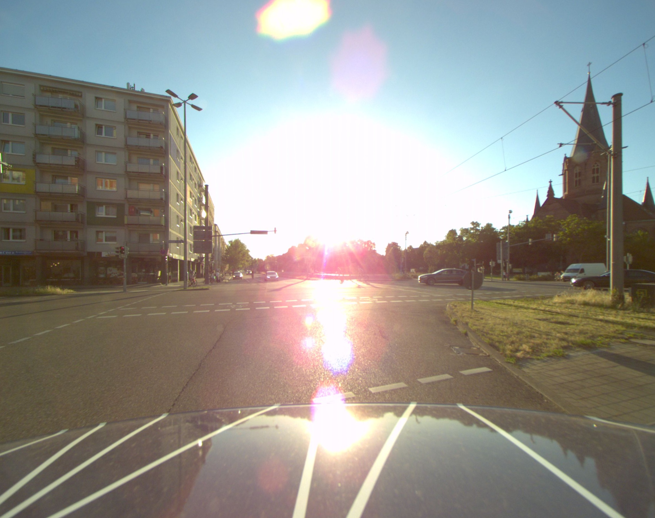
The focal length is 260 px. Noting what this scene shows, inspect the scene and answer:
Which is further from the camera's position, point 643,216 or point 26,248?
point 643,216

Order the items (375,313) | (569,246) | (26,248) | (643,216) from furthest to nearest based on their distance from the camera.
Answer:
(643,216)
(569,246)
(26,248)
(375,313)

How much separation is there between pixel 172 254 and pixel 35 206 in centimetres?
1270

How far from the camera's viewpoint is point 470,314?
823cm

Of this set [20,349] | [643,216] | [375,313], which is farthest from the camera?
[643,216]

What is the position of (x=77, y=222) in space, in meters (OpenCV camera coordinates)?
(-25.96, -3.73, 27.30)

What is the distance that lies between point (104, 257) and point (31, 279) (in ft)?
27.3

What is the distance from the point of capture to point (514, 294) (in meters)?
14.8

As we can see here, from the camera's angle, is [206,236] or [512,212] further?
[512,212]

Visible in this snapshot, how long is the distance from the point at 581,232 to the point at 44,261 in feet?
258

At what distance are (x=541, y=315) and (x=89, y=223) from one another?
37144 millimetres

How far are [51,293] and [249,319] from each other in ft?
57.2

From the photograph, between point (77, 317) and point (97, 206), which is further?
point (97, 206)

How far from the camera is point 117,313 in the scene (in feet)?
32.2

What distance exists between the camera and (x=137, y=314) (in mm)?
9613

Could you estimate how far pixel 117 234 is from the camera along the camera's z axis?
28.0 metres

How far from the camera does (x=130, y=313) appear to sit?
9.75m

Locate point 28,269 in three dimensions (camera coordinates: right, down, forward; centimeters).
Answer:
(-3311, 126, 2879)

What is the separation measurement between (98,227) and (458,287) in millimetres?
35180

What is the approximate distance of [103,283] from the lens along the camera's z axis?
28.7m

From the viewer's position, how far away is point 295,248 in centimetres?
5294

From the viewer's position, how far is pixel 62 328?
7470 millimetres

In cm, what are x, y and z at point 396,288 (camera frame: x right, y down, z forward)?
(525, 231, 2027)
